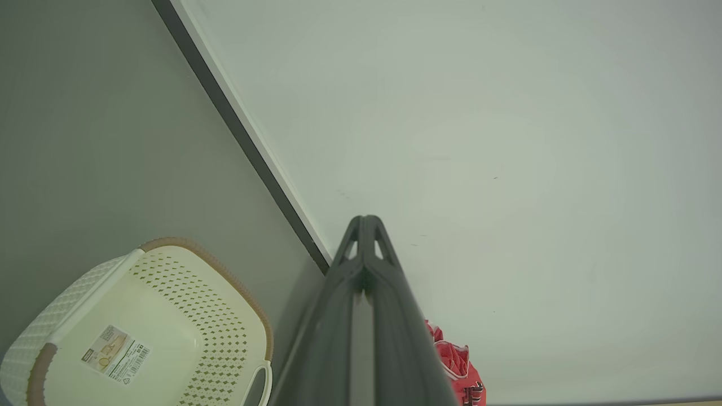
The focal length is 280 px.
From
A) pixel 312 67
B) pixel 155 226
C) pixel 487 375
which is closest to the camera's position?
pixel 155 226

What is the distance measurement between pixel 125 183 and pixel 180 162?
12.2 cm

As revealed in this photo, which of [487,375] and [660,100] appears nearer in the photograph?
[660,100]

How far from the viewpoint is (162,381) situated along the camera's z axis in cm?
44.6

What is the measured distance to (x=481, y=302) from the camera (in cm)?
92.3

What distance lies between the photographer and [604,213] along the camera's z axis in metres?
0.668

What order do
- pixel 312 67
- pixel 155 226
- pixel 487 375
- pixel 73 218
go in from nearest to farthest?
pixel 73 218, pixel 155 226, pixel 312 67, pixel 487 375

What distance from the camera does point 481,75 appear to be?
537mm

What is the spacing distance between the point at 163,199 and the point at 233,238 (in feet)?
0.590

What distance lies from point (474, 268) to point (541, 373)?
0.718 meters

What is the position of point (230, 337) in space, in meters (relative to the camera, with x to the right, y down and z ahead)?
(-0.250, 0.229, 0.501)

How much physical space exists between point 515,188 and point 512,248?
199mm

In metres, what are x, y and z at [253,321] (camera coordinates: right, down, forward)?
(-0.200, 0.191, 0.485)

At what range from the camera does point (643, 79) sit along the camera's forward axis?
1.615 ft

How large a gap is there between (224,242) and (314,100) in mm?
383

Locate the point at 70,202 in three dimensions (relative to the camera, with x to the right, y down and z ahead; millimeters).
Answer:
(-427, -20, 369)

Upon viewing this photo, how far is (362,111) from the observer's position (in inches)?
23.91

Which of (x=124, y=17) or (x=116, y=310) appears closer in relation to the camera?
(x=116, y=310)

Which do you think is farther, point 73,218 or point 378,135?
point 378,135

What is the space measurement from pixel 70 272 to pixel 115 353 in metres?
0.142

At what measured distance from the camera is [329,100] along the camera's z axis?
1.979ft

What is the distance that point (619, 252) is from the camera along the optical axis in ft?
2.368

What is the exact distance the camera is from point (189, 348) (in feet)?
1.615
